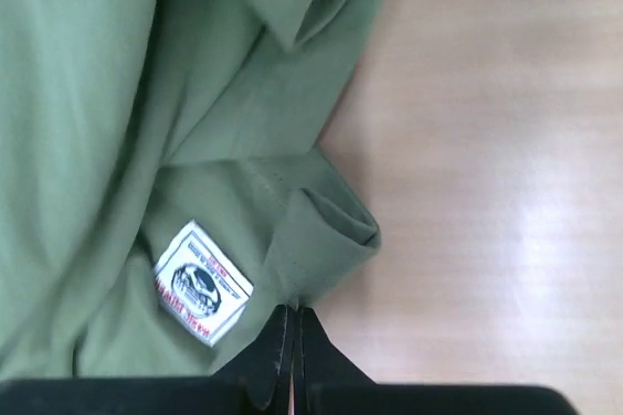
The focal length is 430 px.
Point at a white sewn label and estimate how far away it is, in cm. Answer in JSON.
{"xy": [201, 286], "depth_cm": 16.5}
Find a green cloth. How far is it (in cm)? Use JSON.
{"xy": [109, 121], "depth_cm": 12.7}
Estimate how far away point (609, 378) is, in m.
0.15
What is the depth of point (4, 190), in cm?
13.9
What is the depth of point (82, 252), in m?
0.16
